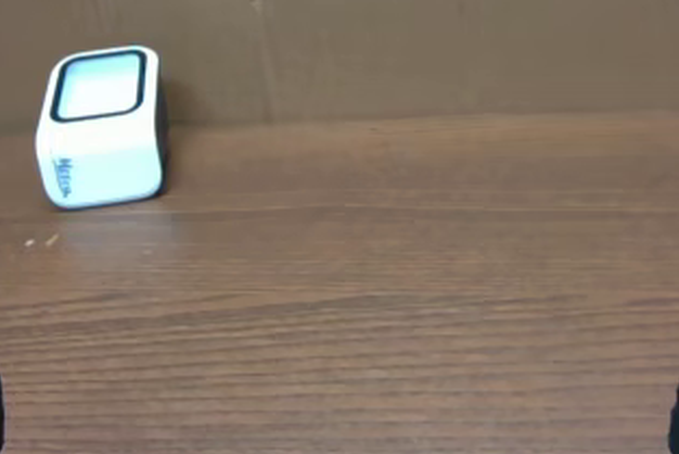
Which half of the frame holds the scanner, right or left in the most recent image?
Left

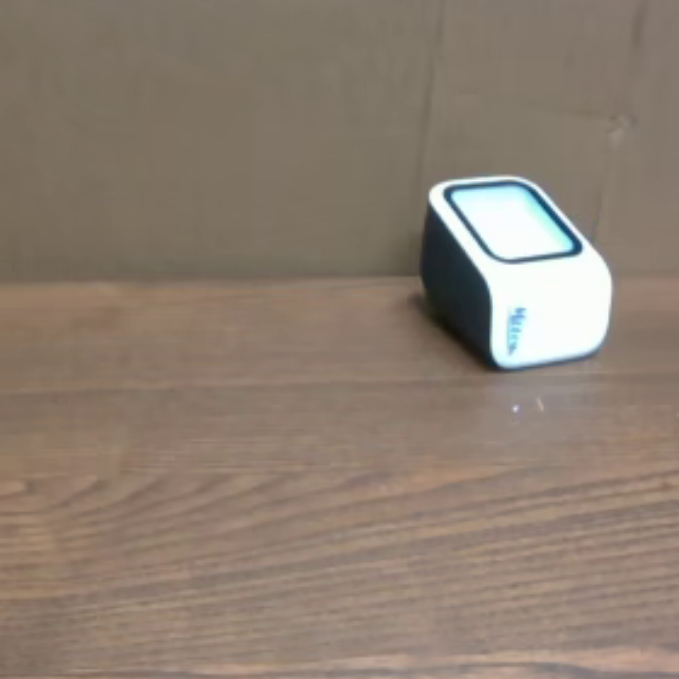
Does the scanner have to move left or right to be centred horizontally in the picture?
Left

